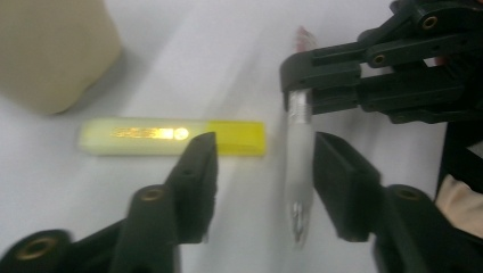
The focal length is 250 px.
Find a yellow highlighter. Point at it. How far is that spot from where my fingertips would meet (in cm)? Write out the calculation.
Where the fingertips would meet: at (262, 153), depth: about 11.4 cm
Yellow highlighter: at (113, 135), depth: about 15.6 cm
Forward = object depth - fingertip depth = 15.6 - 11.4 = 4.2 cm
Right of the fingertips: about -9.1 cm
Down from the fingertips: about -0.8 cm
Distance = sqrt(forward^2 + right^2 + down^2) = sqrt(4.2^2 + (-9.1)^2 + (-0.8)^2) = 10.1 cm
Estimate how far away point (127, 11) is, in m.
0.205
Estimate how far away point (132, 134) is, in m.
0.158
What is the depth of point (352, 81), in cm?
12.6
